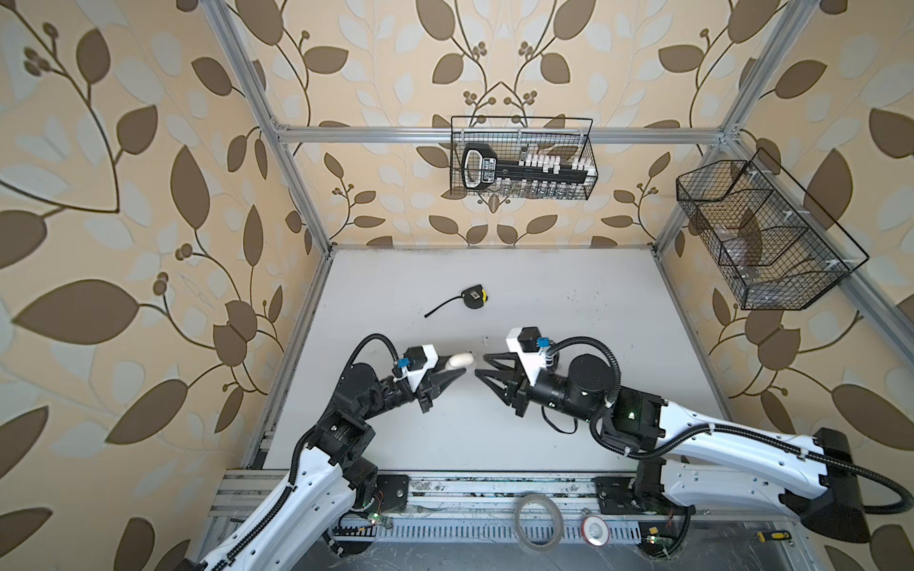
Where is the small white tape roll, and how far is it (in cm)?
(593, 527), 70.7 cm
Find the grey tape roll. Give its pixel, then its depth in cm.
(546, 499), 70.7 cm
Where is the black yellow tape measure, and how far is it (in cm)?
(474, 297), 105.1 cm
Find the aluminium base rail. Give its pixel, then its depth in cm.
(432, 496), 76.4 cm
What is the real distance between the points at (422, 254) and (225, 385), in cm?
66.1
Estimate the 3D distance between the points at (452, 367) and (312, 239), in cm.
81.4
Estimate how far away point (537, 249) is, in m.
1.224
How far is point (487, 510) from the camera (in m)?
0.741
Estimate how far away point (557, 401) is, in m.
0.545
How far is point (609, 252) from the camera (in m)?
1.223
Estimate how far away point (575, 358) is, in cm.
50.6
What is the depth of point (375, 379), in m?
0.557
